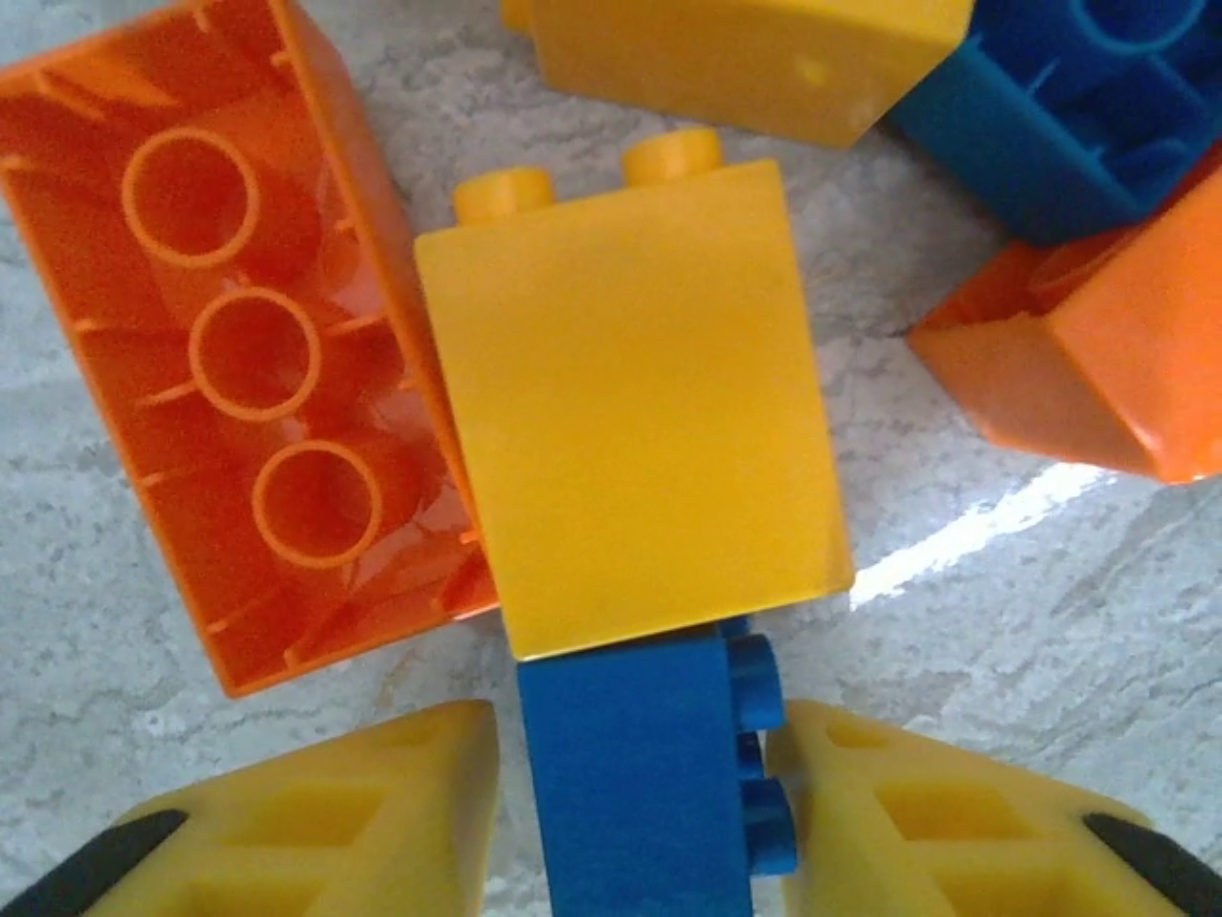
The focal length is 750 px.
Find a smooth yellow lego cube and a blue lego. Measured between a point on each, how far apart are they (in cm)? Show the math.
Smooth yellow lego cube: at (621, 333), depth: about 6.4 cm
Blue lego: at (663, 816), depth: about 7.2 cm
Offset in the image plane: about 4.5 cm
Depth offset = 7.2 - 6.4 = 0.8 cm
Total distance = sqrt(offset in the image plane^2 + depth offset^2) = sqrt(4.5^2 + 0.8^2) = 4.6 cm
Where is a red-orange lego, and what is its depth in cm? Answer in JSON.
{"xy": [201, 191], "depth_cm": 8.0}
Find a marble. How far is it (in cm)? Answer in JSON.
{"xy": [1028, 619], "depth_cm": 10.0}
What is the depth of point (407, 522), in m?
0.095
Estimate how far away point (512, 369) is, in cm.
6.4
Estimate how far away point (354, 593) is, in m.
0.093
